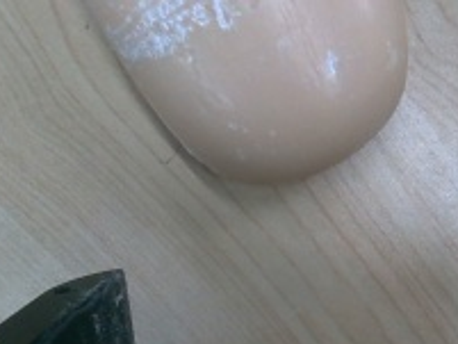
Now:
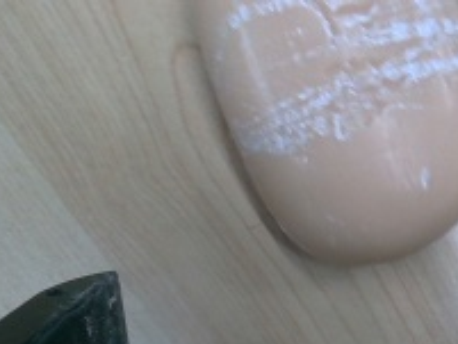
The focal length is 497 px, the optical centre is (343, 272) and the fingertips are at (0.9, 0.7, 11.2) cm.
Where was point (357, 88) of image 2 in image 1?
out of view
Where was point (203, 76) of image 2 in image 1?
out of view
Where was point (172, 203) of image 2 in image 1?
[73, 145]
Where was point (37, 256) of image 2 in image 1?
out of view
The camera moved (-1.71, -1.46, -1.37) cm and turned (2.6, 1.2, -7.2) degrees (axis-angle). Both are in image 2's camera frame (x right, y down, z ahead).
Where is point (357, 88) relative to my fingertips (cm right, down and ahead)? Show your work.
Same point in image 1: out of view, so can't triangulate
Depth ~ 10.3 cm
Right of the camera = (x - centre x) * depth / focal length = (357 - 343) * 10.3 / 497 = 0.3 cm
Down from the camera = (y - centre y) * depth / focal length = (88 - 272) * 10.3 / 497 = -3.8 cm
From the fingertips = (right, down, depth) - fingertips = (0.3, -3.8, 10.3) - (0.9, 0.7, 11.2) = (-0.6, -4.5, -0.9) cm
Between the fingers? no
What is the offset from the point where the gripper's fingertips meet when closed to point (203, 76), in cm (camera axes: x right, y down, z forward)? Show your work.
Same point in image 1: out of view, so can't triangulate
Depth ~ 12.7 cm
Right of the camera = (x - centre x) * depth / focal length = (203 - 343) * 12.7 / 497 = -3.6 cm
Down from the camera = (y - centre y) * depth / focal length = (76 - 272) * 12.7 / 497 = -5.0 cm
From the fingertips = (right, down, depth) - fingertips = (-3.6, -5.0, 12.7) - (0.9, 0.7, 11.2) = (-4.5, -5.7, 1.5) cm
Between the fingers? no
